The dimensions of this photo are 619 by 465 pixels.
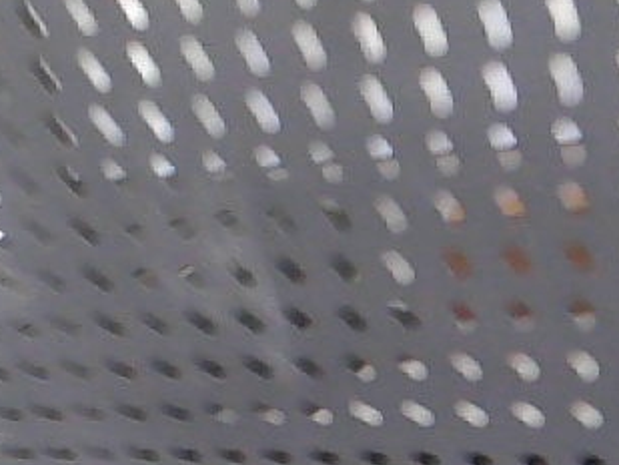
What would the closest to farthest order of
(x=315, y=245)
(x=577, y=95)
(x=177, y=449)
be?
(x=577, y=95) → (x=315, y=245) → (x=177, y=449)

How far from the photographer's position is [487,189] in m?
0.264

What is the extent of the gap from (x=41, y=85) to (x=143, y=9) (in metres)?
0.040

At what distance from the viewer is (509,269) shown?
0.270 m

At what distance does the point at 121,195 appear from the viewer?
293mm

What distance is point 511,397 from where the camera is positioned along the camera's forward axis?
28.2cm

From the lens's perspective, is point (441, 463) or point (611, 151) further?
point (441, 463)

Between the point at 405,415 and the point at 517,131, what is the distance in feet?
0.300

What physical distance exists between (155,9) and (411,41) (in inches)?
2.76

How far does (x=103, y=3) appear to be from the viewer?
275 millimetres

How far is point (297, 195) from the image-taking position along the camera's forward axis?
0.915ft

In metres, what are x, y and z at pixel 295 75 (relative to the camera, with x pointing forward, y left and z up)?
(0.267, 0.004, 0.042)

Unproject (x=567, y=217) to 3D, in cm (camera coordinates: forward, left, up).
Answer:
(26.1, -6.8, 0.4)

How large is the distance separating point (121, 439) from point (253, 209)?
0.314 ft

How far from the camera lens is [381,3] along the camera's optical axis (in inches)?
10.06

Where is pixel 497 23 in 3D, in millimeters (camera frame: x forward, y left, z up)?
(249, -46, 52)

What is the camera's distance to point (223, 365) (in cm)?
30.3

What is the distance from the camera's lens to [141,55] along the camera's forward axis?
27.7 centimetres

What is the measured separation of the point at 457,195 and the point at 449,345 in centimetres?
4.5

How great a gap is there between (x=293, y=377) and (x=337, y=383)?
14 millimetres

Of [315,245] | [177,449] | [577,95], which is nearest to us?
[577,95]

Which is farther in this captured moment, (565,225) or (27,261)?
(27,261)
